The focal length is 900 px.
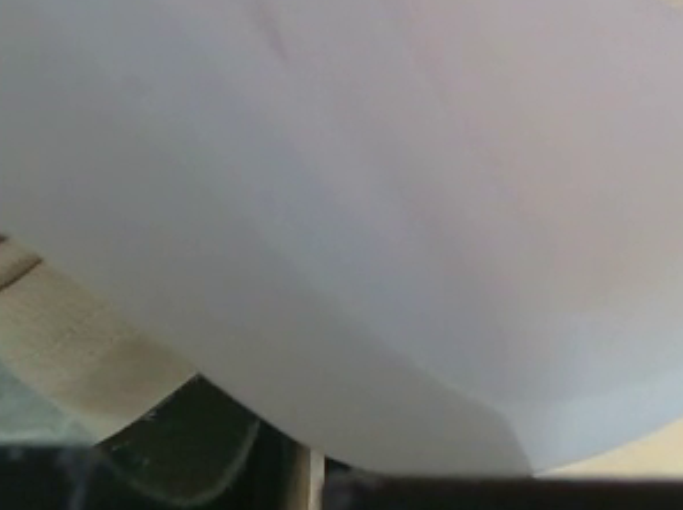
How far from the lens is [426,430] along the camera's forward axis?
0.247 feet

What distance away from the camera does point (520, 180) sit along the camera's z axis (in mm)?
93

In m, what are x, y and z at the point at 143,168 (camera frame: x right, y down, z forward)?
(-0.013, -0.006, 0.060)

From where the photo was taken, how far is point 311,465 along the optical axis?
0.266ft

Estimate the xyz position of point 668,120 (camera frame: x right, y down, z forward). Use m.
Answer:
(0.034, -0.014, 0.093)

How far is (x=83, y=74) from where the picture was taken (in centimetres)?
5.5

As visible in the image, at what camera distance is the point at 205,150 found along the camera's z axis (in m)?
0.060

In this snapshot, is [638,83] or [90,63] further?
[638,83]

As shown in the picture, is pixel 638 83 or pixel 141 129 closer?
pixel 141 129

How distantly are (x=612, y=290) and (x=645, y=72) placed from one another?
28mm

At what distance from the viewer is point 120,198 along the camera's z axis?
62 mm

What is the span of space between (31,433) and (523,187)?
13.7 cm

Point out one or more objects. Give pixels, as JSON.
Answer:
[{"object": "basket wall", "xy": [325, 90]}]

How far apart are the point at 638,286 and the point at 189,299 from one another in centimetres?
4.2

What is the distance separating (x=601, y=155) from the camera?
3.66 inches

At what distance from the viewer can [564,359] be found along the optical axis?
0.079 m

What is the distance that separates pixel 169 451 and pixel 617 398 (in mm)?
39
